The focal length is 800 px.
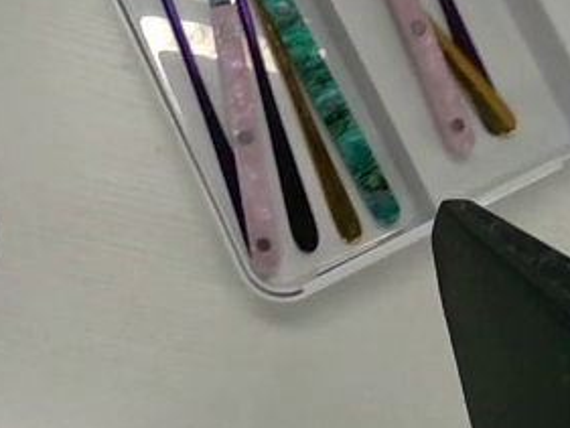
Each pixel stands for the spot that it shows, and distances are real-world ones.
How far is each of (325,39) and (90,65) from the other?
4.22 inches

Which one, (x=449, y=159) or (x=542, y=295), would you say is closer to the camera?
(x=542, y=295)

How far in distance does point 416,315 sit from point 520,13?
0.144 m

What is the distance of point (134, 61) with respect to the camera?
1.159 feet

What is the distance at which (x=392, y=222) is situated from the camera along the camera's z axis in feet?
1.146

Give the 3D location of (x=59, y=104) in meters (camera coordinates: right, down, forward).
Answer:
(-0.102, -0.050, 0.351)

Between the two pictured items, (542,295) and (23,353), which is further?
(23,353)

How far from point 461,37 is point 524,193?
75 millimetres

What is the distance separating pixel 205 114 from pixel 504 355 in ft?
0.807

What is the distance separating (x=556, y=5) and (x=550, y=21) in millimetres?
27

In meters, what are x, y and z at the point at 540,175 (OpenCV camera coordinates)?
(0.103, -0.016, 0.328)

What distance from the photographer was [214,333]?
0.352m

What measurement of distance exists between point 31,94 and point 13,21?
0.117 ft

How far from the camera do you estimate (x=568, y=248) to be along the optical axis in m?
0.362

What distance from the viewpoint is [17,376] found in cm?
34.6

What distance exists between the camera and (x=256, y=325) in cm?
35.3

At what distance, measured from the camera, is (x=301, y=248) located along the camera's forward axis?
348mm

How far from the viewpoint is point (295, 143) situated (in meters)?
0.351

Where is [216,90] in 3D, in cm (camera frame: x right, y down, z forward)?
(-3.1, -5.6, 35.0)

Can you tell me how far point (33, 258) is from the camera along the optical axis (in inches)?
13.70
